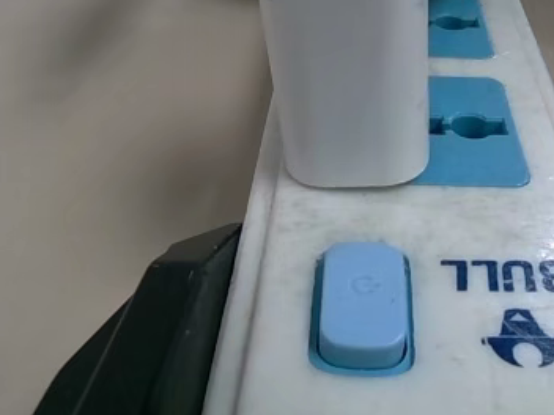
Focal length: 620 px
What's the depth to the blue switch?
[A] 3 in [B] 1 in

A

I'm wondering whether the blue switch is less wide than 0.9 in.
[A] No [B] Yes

B

